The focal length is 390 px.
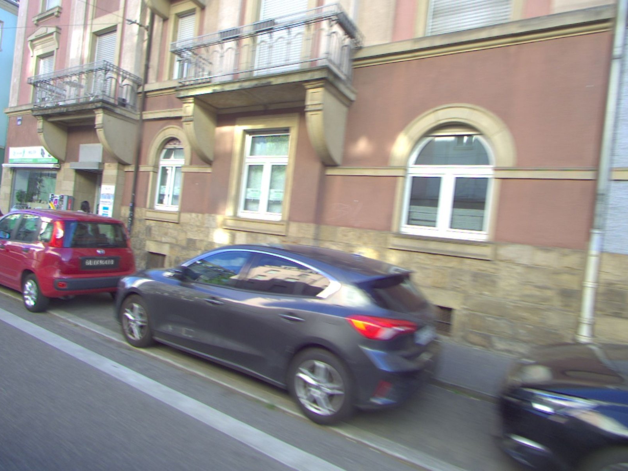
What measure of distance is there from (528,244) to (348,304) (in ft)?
13.3

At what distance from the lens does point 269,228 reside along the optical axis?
8.28m

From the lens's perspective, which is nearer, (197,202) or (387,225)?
(387,225)

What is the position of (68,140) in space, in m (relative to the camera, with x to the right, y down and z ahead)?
(-8.18, -3.04, 12.81)

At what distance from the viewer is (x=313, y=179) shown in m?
7.84

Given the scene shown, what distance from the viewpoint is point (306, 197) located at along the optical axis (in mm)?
7879

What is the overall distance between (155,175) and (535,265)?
952 cm

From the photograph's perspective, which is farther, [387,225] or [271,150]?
[271,150]

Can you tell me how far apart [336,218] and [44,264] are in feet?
16.5

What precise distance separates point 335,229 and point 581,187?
4.07 metres

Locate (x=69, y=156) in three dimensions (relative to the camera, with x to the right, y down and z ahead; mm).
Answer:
(-8059, -2486, 12677)

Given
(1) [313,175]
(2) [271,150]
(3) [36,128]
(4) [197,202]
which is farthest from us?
(3) [36,128]

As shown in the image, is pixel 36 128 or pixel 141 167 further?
pixel 36 128

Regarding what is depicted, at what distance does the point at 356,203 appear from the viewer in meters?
7.60

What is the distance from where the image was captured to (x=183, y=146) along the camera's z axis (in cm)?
1028

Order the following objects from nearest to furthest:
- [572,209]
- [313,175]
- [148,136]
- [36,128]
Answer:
1. [572,209]
2. [313,175]
3. [148,136]
4. [36,128]

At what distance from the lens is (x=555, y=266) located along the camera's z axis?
5848 millimetres

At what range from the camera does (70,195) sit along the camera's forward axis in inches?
495

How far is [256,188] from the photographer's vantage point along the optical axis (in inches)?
360

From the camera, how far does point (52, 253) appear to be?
5.75 meters

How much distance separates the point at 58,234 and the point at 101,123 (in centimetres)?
584

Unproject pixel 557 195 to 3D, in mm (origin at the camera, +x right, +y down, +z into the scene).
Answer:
(3666, -576, 5920)

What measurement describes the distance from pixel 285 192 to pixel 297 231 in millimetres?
885
